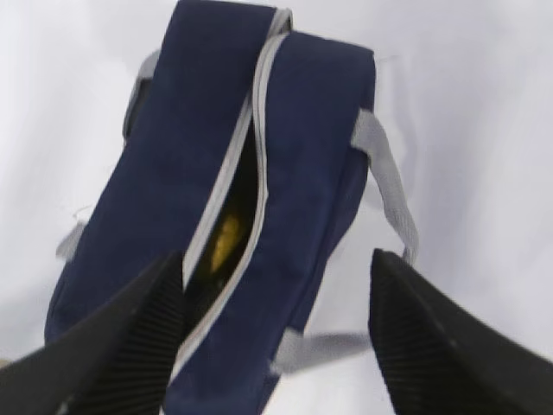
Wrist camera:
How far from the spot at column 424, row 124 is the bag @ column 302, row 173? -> Approximately 10.9 inches.
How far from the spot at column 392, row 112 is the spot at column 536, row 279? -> Approximately 8.1 inches.
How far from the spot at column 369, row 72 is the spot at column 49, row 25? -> Approximately 16.6 inches.
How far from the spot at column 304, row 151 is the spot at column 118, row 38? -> Approximately 14.4 inches.
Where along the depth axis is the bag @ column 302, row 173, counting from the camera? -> Approximately 7.7 inches.
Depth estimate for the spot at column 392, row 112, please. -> Approximately 17.1 inches.
